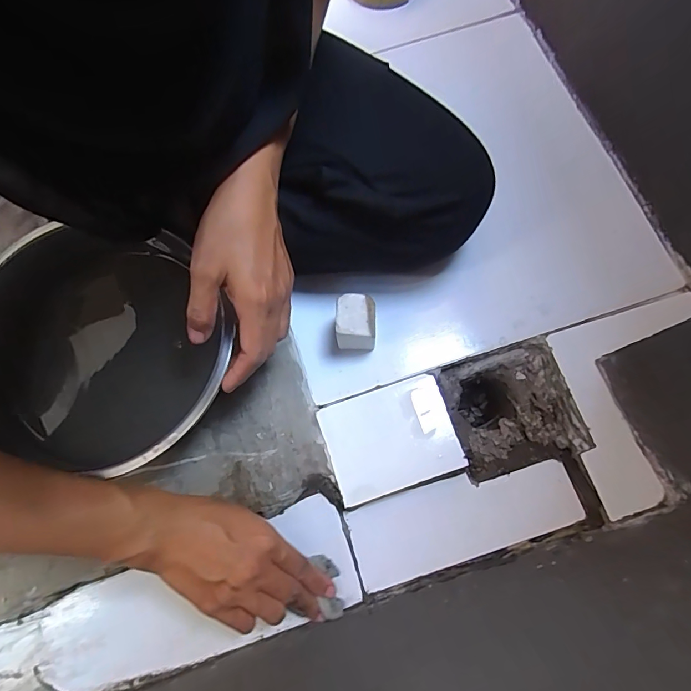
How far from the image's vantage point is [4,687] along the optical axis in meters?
0.373

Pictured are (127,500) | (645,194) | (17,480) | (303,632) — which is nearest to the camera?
(17,480)

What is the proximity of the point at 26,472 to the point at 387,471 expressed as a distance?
0.272 meters

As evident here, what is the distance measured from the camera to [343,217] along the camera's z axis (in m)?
0.350

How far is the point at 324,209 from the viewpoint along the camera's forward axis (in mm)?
350

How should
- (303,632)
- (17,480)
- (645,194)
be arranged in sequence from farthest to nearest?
1. (645,194)
2. (303,632)
3. (17,480)

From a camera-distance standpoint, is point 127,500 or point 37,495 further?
point 127,500

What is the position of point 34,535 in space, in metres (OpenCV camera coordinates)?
(-0.192, 0.118, 0.271)

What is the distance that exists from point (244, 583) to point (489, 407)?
34.0 centimetres

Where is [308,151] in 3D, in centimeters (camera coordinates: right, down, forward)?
(-2.9, -15.0, 33.9)

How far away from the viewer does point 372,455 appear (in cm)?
40.7

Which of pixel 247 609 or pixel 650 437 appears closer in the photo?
pixel 247 609

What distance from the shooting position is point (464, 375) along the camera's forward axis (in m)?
0.445

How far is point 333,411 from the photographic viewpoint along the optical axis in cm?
41.8

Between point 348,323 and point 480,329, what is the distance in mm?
139

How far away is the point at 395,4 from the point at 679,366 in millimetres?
541

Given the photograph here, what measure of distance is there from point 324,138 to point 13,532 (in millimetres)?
339

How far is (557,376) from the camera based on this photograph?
1.376 ft

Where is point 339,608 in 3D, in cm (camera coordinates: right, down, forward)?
(-0.5, 22.2, 37.2)

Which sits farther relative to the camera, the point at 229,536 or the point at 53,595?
the point at 53,595

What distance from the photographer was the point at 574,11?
1.505 ft

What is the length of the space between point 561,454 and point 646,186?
0.937 feet

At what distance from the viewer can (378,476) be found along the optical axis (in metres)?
0.400
